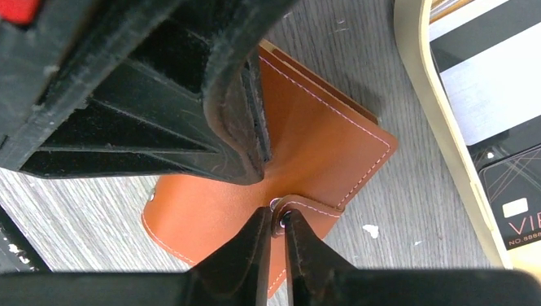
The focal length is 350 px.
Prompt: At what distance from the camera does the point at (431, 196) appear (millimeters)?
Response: 175

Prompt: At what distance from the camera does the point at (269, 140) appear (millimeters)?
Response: 127

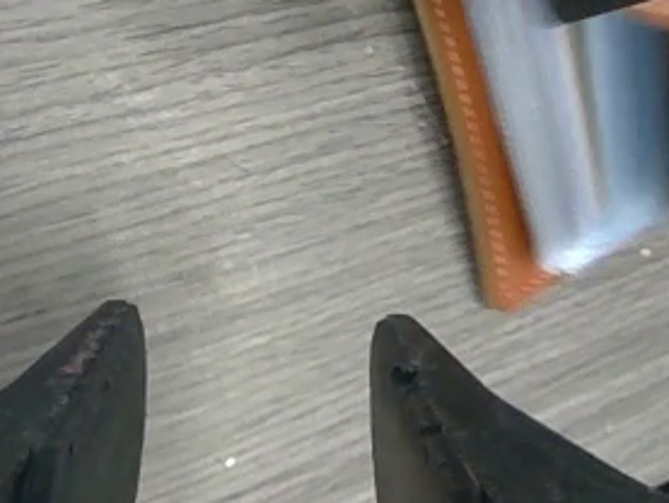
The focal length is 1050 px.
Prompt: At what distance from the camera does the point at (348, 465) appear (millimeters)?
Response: 212

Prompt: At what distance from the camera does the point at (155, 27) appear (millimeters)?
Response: 181

